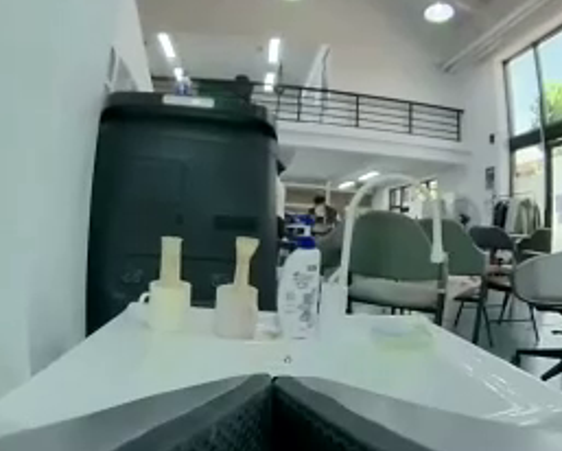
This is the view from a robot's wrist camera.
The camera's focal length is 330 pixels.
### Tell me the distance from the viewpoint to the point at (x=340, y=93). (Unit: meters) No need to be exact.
6.18 m

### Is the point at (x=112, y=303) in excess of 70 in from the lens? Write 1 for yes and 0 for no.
0

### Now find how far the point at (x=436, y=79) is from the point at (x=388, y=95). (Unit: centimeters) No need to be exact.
125 cm

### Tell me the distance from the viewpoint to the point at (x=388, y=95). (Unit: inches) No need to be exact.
249 in

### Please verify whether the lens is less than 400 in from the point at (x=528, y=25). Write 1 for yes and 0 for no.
1

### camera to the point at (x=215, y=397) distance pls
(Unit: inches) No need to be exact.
3 in

